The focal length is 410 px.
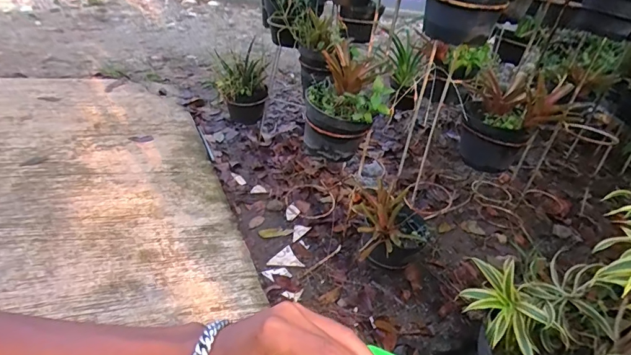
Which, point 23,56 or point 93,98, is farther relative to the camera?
point 23,56

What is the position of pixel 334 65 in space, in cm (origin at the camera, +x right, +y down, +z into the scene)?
(3.4, -20.4, 74.1)

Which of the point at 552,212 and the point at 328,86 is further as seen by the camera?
the point at 552,212

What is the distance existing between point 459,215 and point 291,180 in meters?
0.564

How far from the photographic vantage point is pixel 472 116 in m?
0.806

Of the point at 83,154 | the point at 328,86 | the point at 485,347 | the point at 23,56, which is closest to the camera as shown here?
the point at 485,347

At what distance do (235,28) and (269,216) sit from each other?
65.23 inches

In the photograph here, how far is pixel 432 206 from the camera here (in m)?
1.359

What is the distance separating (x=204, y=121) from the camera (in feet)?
5.079

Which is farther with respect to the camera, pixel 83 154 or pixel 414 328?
pixel 83 154

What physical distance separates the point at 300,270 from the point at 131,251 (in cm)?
40.3

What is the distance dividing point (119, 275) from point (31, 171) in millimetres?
438

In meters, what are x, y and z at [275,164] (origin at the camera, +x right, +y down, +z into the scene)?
(-0.138, -0.044, 1.403)

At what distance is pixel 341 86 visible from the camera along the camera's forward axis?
0.767 m

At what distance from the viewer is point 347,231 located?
3.737 ft

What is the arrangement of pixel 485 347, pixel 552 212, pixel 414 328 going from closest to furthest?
pixel 485 347 < pixel 414 328 < pixel 552 212

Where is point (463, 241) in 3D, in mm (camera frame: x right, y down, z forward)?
(451, 193, 1232)

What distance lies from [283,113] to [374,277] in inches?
35.90

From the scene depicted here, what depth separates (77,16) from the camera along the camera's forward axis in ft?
6.126

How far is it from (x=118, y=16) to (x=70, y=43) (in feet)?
1.542

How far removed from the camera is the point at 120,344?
1.007 feet

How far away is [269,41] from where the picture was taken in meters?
2.116

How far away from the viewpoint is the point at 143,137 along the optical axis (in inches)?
52.24
